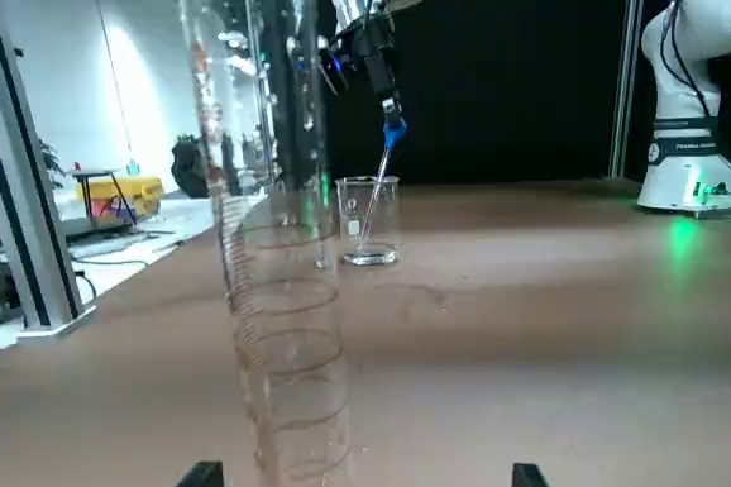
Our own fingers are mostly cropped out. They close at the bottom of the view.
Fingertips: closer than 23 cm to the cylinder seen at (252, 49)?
Yes.
